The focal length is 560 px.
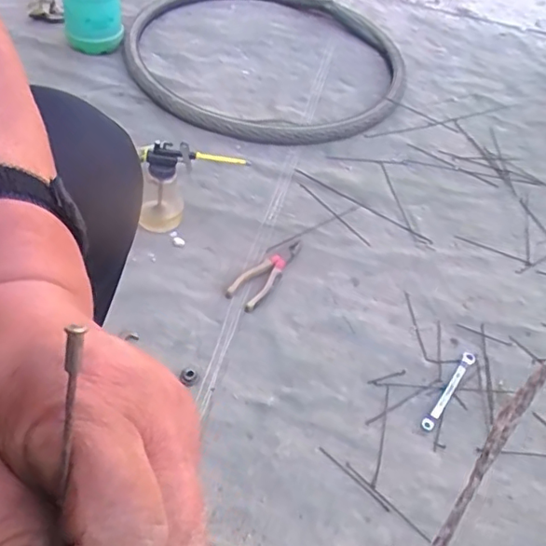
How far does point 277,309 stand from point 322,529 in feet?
0.99

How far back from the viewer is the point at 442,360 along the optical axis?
81.3 cm

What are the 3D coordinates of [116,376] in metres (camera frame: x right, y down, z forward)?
(-0.043, 0.029, 0.154)

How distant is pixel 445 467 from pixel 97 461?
0.68 m

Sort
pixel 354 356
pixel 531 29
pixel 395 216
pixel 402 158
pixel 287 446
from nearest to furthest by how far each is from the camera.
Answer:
pixel 287 446 → pixel 354 356 → pixel 395 216 → pixel 402 158 → pixel 531 29

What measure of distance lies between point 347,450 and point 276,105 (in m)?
0.72

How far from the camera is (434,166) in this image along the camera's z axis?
1081 mm

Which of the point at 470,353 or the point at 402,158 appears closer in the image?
the point at 470,353

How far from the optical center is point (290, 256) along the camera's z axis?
2.983 ft

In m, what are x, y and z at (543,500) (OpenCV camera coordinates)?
(0.324, 0.273, 0.707)

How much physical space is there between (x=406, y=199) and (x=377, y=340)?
1.024 feet

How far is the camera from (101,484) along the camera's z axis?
0.432 ft

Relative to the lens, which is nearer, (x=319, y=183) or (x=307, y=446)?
(x=307, y=446)

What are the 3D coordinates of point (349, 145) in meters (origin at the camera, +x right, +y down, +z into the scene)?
(0.149, -0.249, 1.101)

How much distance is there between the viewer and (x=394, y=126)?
3.742ft

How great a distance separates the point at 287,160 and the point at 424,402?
19.41 inches

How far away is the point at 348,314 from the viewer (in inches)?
33.26

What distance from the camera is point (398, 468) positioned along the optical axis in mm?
726

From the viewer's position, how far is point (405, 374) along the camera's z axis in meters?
0.80

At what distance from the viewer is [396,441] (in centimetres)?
74.7

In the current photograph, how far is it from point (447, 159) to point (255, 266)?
460 millimetres

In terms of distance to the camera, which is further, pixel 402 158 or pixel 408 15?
pixel 408 15

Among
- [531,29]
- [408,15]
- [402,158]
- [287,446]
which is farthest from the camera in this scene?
[408,15]
